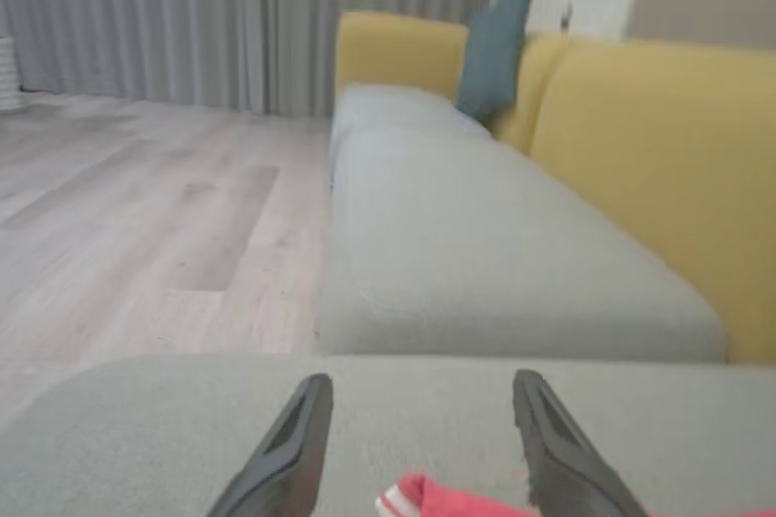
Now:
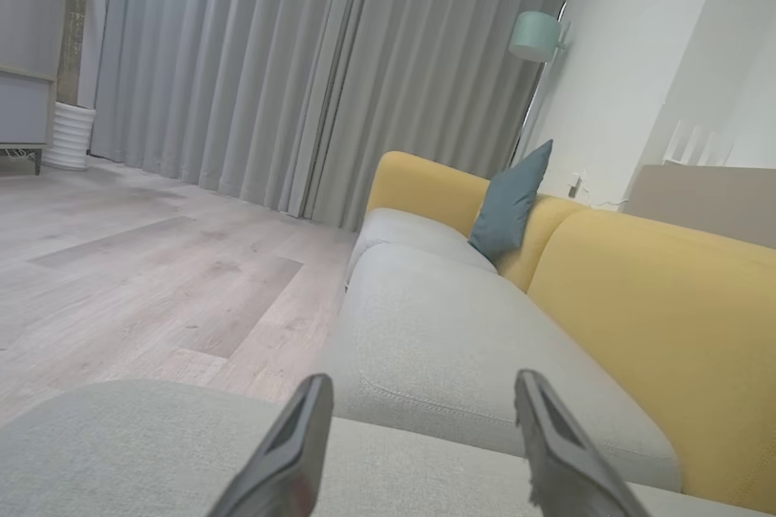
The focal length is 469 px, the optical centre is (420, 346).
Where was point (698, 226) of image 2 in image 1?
[718, 41]
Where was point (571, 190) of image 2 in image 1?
[563, 20]
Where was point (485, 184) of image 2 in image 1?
[464, 32]
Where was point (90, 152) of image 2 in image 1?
[23, 88]
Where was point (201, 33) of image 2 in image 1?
out of view
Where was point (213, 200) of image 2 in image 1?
[168, 113]
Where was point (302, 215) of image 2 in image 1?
[267, 110]
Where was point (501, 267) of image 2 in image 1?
[496, 129]
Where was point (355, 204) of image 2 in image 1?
[322, 83]
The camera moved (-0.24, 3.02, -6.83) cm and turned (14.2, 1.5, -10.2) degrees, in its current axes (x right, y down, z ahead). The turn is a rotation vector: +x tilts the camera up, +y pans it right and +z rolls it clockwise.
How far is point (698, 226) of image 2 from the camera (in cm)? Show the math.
Same point in image 1: (718, 41)
Lens distortion: too large to triangulate
Depth by eye ≈ 139.0 cm
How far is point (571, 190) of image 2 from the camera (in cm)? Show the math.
Same point in image 1: (563, 20)
Lens distortion: too large to triangulate
Depth by eye ≈ 234.3 cm
